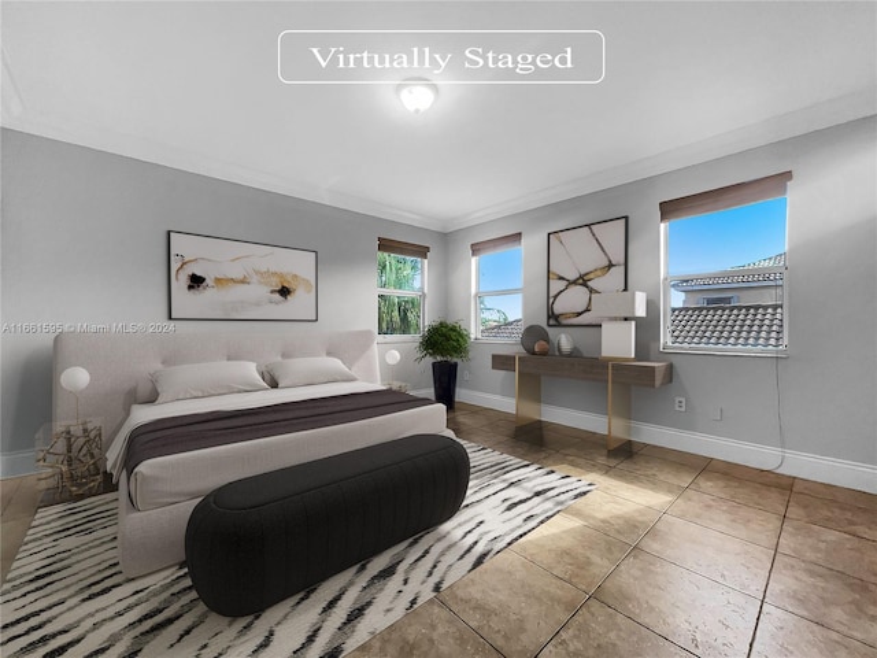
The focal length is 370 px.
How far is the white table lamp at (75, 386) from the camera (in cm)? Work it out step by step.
Edge pixels: (88, 371), (76, 423)
Physical size ≈ 33.5 cm
Size in the image = √((88 − 76)² + (423 − 371)²) = 53 px
Distance = focal length × physical size / size in the image = 370 × 33.5 / 53 = 233.9 cm
